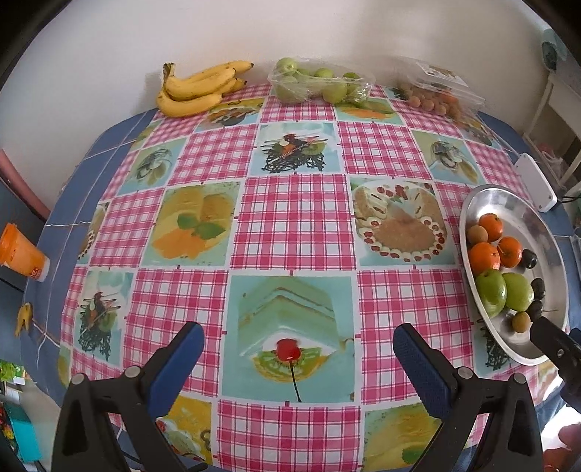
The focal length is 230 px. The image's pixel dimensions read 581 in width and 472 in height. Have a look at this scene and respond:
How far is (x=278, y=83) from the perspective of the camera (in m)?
0.325

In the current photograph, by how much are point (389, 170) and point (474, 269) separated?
0.164 meters

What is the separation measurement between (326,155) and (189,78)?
1.256 feet

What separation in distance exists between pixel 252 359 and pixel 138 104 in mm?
701

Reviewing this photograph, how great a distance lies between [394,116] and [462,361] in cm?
38.7

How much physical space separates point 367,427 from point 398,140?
36.9 cm

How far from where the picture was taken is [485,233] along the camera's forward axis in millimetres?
191

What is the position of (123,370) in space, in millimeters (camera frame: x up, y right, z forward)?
(-142, -188, 168)

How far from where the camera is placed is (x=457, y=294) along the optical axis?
0.604 feet

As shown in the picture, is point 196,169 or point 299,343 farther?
point 196,169

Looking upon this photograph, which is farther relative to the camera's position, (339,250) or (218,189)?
(218,189)

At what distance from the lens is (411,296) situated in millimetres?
190

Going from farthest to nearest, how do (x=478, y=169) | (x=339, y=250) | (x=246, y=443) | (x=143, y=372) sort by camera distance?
(x=478, y=169)
(x=339, y=250)
(x=246, y=443)
(x=143, y=372)

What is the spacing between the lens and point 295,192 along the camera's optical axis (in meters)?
0.263

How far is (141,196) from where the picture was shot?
0.959 feet

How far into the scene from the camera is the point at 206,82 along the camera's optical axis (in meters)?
0.362

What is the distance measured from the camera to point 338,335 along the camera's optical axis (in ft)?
0.589

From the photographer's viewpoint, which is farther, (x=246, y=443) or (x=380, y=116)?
(x=380, y=116)

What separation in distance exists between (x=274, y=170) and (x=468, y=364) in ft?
1.046

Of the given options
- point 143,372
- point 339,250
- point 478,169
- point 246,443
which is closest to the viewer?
point 143,372

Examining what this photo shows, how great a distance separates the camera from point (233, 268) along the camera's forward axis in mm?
221

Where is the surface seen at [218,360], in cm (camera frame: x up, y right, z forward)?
(-11.0, -6.6, 17.5)

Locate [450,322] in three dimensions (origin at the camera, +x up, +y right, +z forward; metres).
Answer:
(-0.082, 0.158, 0.171)
